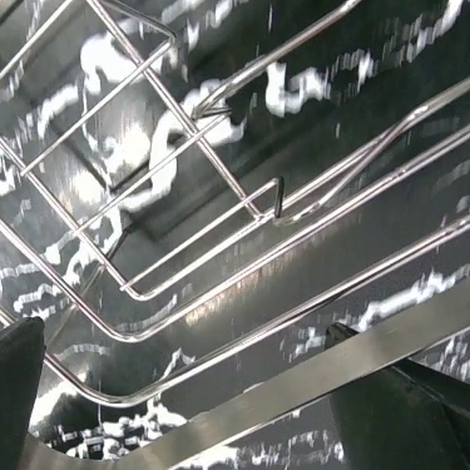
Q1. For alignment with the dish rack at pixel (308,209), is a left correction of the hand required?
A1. no

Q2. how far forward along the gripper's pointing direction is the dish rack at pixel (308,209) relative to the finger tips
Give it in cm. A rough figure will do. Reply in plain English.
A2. I'd say 7 cm.

